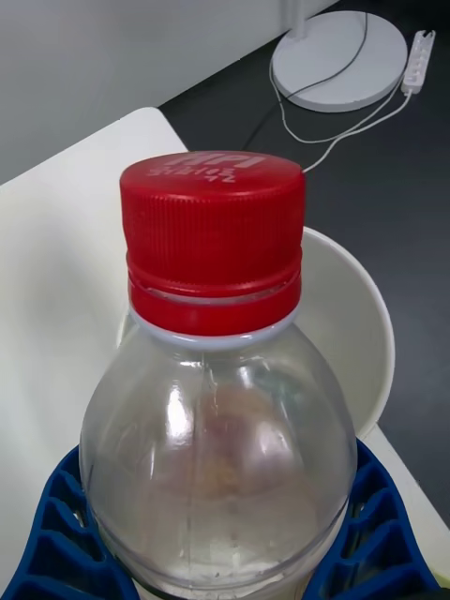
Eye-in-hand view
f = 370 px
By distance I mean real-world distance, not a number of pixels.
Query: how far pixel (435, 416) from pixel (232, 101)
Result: 155 centimeters.
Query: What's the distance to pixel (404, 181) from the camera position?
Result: 139 centimeters.
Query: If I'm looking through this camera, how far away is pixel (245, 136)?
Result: 163 centimeters.
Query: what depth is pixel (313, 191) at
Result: 144 centimeters.
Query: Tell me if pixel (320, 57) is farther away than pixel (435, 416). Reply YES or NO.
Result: YES.
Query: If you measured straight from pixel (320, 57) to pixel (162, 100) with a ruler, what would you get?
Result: 75 centimeters.
